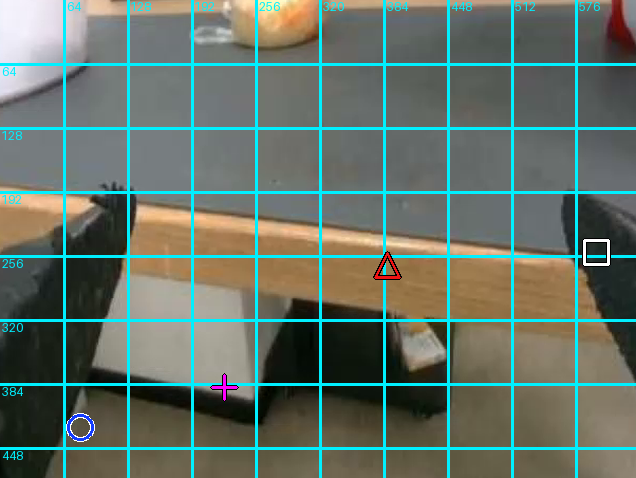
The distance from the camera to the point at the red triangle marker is 22.4 cm.
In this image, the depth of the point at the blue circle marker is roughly 127.3 cm.
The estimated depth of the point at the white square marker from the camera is 11.5 cm.
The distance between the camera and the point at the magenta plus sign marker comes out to 122.6 cm.
